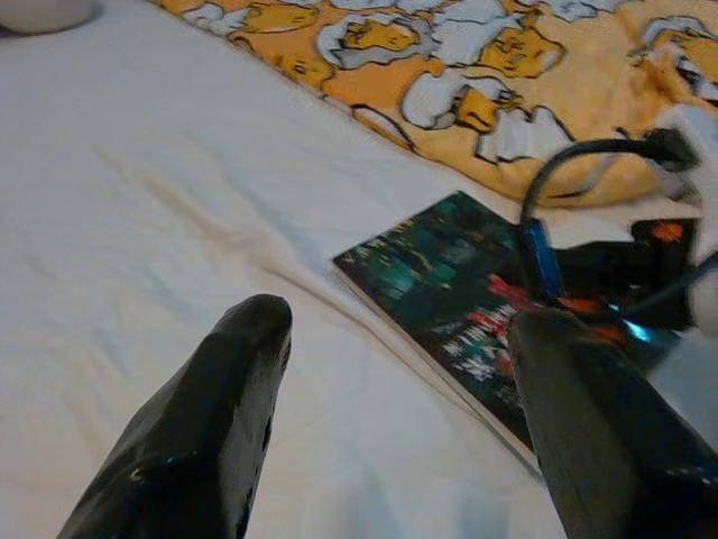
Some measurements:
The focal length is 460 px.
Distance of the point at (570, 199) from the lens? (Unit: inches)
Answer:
15.5 inches
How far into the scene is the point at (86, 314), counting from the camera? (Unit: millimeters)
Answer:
367 millimeters
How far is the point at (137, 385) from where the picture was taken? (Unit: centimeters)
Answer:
31.9 centimeters
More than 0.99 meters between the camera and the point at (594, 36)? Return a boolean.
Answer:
false
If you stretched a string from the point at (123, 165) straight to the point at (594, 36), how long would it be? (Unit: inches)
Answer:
24.0 inches
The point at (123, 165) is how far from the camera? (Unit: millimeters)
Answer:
516 millimeters
